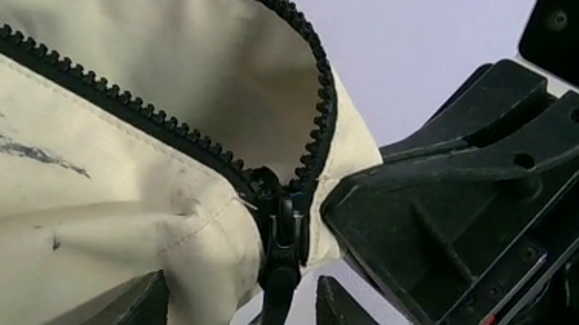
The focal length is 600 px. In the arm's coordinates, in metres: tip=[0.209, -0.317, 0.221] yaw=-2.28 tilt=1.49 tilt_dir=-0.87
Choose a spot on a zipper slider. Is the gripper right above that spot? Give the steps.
Zipper slider: at (281, 244)
Where the gripper would land: (238, 285)
Error right in the image ≈ 0.002 m
Error up in the image ≈ 0.011 m
Image right, in the arm's axes = (cos(yaw), sin(yaw)) = (cos(-2.28), sin(-2.28)) = (-0.651, -0.759)
Image up, in the arm's axes = (-sin(yaw), cos(yaw)) = (0.759, -0.651)
Move = error right × image right + error up × image up = 0.002 × (-0.651, -0.759) + 0.011 × (0.759, -0.651) = (0.007, -0.009) m
Goal = tip + move = (0.209, -0.317) + (0.007, -0.009) = (0.216, -0.326) m
Length of the move = √(0.007² + (-0.009)²) = 0.011 m
Lined up (within 0.02 m)? 0.011 < 0.02, so yes
